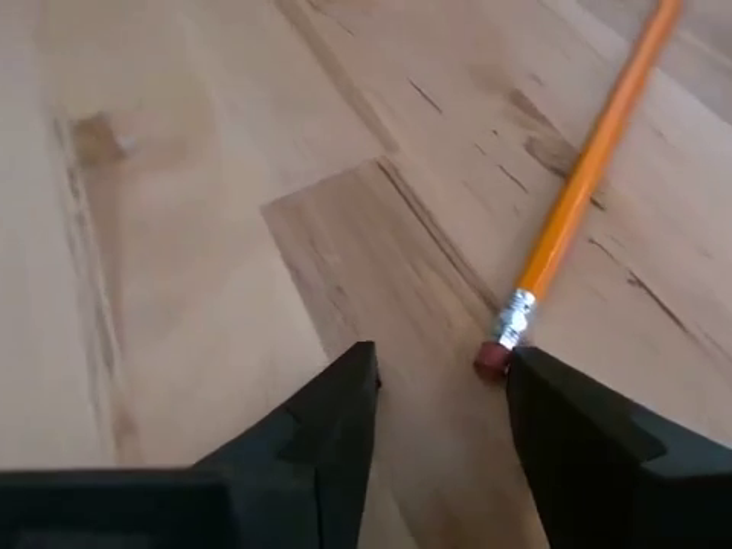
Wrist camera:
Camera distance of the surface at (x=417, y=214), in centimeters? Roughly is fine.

~11cm

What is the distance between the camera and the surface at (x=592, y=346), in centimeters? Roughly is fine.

~9cm

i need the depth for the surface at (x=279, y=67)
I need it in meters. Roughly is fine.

~0.14m

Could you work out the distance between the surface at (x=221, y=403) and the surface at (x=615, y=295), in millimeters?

~82mm

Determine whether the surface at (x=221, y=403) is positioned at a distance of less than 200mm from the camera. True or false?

True

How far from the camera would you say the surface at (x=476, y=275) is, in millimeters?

~96mm

